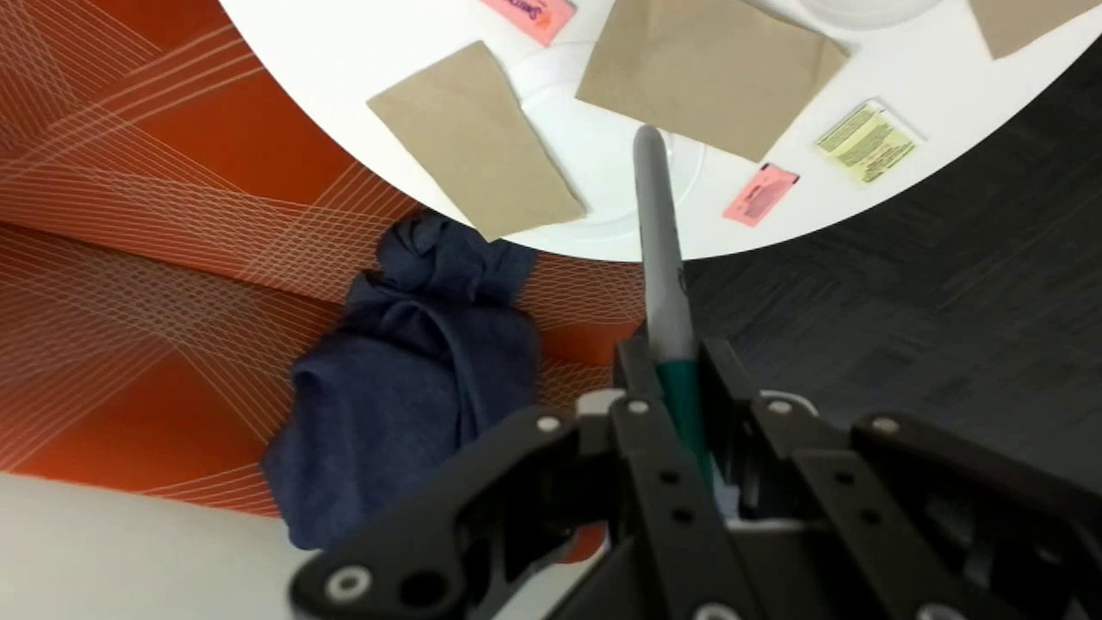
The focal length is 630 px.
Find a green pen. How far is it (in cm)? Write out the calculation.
Pixel: (671, 337)
Opposite edges: (646, 312), (689, 305)
Size in pixels = √((689 - 646)² + (312 - 305)²) = 44 px
Actual size ≈ 1.2 cm
Distance from the camera = focal length · actual size / size in pixels = 630 · 1.2 / 44 = 17.2 cm
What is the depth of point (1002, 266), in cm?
162.7
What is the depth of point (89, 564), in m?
0.875
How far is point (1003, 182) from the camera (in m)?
1.424
